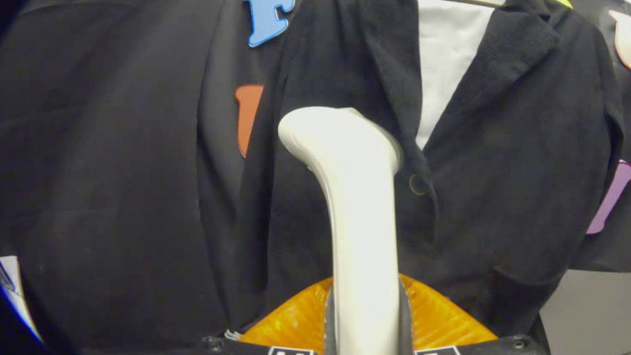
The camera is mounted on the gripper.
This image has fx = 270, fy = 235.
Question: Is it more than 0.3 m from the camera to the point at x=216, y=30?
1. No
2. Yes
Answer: 2. Yes

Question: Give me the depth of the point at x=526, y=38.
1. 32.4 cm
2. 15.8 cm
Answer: 2. 15.8 cm

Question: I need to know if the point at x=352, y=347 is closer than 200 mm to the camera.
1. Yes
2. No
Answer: 1. Yes

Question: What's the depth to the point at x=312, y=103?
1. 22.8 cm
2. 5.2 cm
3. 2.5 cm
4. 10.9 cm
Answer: 1. 22.8 cm

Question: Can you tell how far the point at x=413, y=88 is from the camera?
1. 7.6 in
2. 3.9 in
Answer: 1. 7.6 in

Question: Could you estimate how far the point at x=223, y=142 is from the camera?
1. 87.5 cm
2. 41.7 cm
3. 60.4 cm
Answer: 1. 87.5 cm

